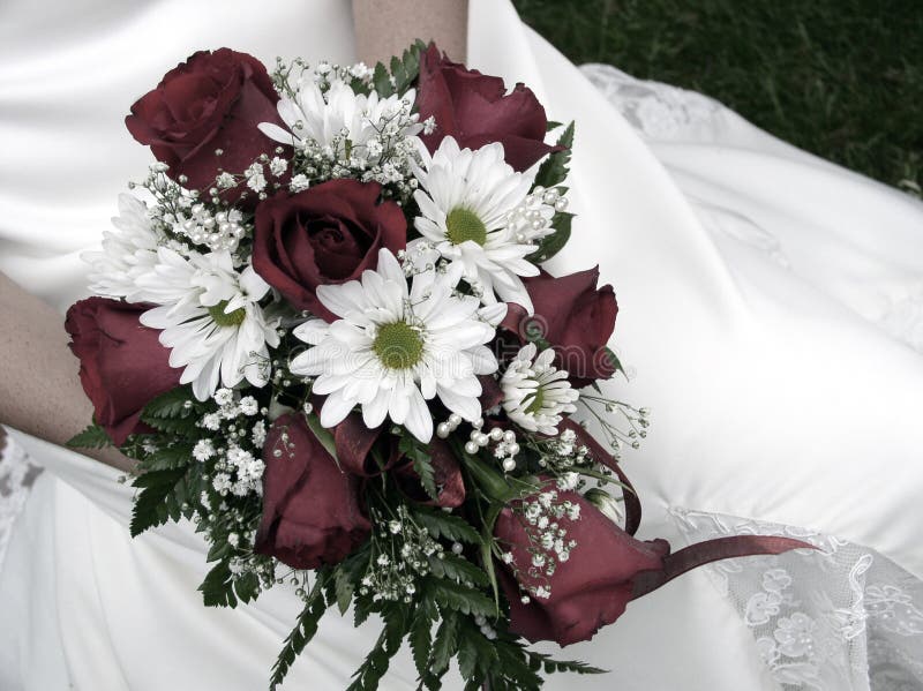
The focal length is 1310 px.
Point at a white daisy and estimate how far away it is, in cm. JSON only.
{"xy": [399, 348], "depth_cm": 44.1}
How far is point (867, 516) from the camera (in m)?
0.61
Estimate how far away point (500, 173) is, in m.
0.46
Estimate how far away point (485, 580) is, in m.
0.47
